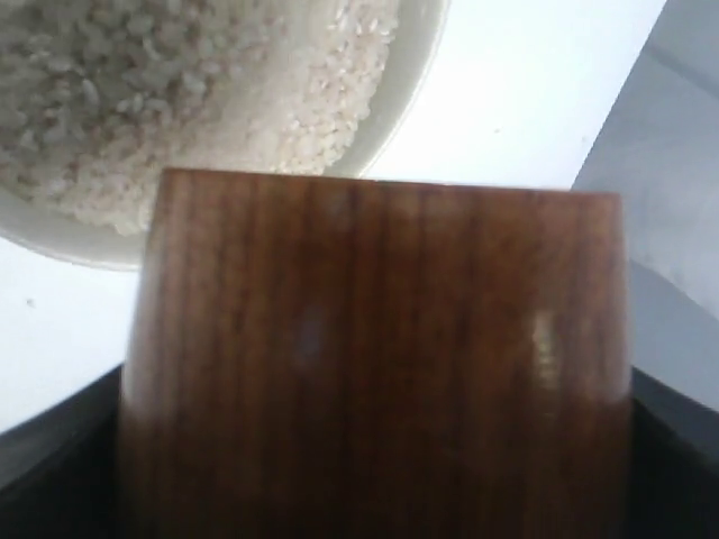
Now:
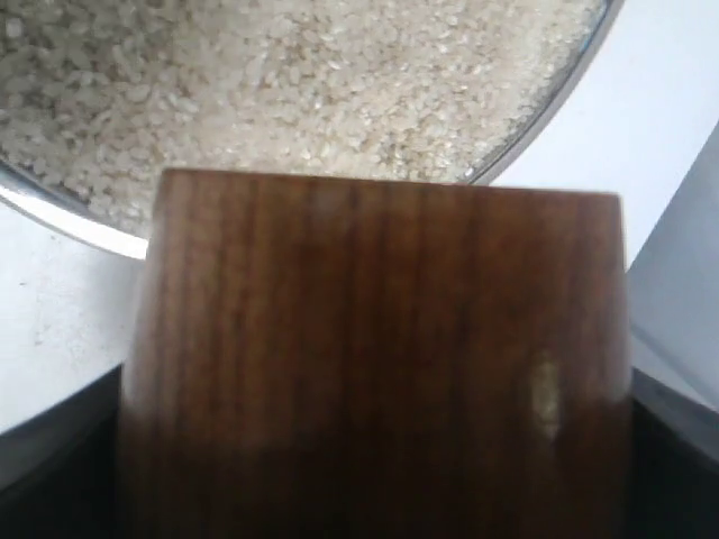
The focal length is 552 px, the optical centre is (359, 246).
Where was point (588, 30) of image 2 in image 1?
out of view
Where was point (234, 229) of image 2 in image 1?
moved
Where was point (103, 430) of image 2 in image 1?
on the gripper
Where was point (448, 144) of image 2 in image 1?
out of view
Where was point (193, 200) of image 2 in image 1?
moved
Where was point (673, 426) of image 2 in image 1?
on the gripper
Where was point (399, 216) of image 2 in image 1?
moved
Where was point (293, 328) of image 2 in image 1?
moved
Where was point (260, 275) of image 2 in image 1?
moved
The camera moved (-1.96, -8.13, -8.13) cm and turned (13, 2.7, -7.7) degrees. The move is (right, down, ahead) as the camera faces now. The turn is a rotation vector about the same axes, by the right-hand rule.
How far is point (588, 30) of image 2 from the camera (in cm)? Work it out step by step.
Match in image 1: out of view, so can't triangulate
Depth by eye ≈ 20.2 cm
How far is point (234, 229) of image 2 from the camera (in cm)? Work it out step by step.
Match in image 1: it moved, so can't triangulate
Depth by eye ≈ 7.3 cm
